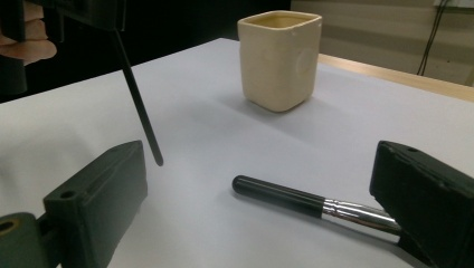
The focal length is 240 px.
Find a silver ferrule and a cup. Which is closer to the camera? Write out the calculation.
Silver ferrule: at (369, 217), depth ≈ 17.2 cm
Cup: at (278, 34), depth ≈ 25.6 cm
Depths: 17.2 < 25.6
Answer: silver ferrule
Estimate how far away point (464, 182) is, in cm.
6.2
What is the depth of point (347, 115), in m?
0.306
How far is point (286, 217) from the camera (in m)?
0.197
